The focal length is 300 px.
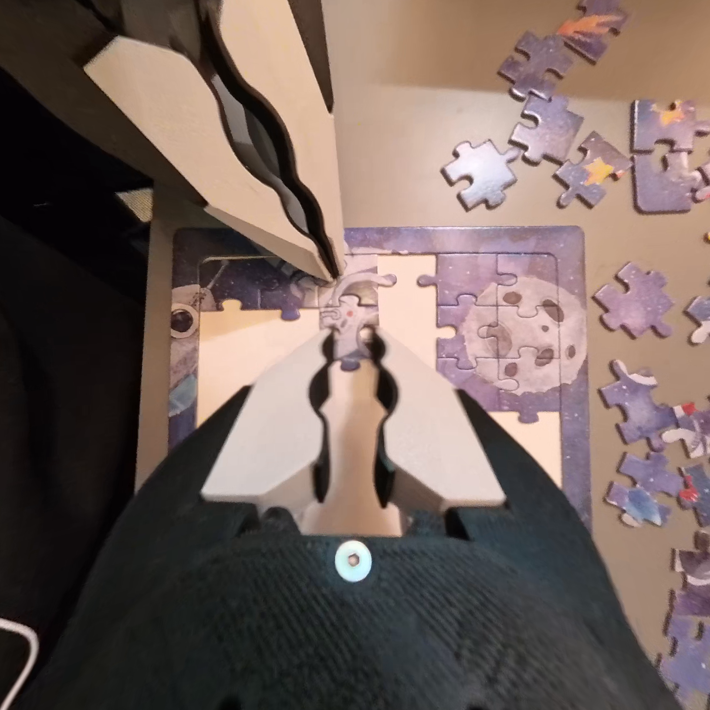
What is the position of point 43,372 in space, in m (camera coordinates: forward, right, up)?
(0.139, -0.145, -0.008)

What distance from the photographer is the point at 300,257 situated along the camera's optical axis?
134mm

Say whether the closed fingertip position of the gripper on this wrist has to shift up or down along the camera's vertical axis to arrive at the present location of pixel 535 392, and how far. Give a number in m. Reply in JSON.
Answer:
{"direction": "down", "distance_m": 0.034}

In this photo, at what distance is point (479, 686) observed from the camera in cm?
3.8

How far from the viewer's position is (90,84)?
8.0cm

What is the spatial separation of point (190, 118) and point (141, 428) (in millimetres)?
142

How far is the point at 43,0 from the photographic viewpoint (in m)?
0.071

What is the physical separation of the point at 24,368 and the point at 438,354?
193mm

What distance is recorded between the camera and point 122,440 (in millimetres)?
156

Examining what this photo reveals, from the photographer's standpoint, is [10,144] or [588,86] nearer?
[588,86]

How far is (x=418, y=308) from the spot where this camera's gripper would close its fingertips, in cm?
3.6

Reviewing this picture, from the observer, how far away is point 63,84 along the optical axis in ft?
0.255

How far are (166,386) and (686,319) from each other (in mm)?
272

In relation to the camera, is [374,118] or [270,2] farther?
[374,118]

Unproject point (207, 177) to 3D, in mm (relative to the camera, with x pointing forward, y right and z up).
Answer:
(101, -50, 60)

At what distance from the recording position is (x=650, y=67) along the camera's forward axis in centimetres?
16.0

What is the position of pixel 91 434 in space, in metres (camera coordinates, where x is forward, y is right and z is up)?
(0.147, -0.130, -0.039)

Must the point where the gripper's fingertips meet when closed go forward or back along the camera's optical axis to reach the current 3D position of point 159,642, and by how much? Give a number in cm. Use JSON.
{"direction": "back", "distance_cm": 11.1}

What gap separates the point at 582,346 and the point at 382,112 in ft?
0.535

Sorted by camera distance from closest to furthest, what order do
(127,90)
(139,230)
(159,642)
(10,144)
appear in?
1. (159,642)
2. (127,90)
3. (10,144)
4. (139,230)

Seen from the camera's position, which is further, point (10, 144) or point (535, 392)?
point (10, 144)

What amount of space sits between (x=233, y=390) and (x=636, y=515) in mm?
214

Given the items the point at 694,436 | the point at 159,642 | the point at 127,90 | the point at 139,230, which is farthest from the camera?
the point at 139,230

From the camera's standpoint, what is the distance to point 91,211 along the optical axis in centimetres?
22.7

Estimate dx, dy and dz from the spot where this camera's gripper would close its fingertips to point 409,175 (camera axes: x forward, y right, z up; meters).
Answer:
(0.007, 0.029, 0.081)

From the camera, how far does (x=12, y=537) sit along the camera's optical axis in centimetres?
12.2

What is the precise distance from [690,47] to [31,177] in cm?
39.7
